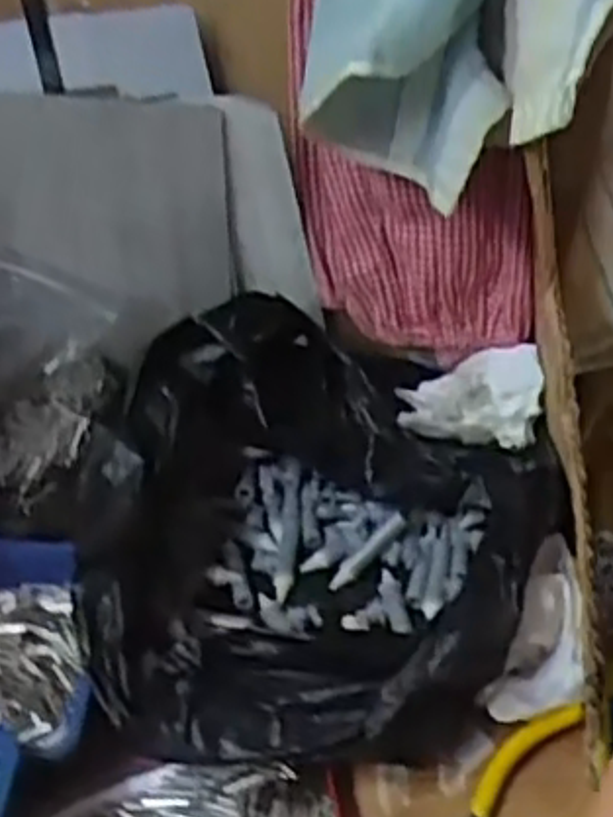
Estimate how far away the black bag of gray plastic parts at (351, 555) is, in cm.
53.6
